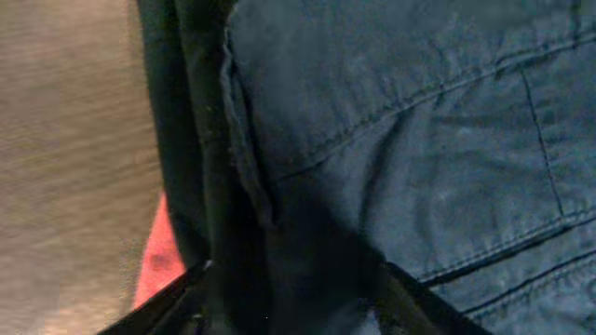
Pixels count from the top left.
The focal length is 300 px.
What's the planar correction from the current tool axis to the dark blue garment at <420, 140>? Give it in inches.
right: 1.6 inches, then up: 1.5 inches

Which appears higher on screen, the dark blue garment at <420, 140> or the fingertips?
the dark blue garment at <420, 140>

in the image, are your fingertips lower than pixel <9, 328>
no

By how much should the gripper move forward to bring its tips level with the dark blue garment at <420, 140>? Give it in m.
0.020 metres

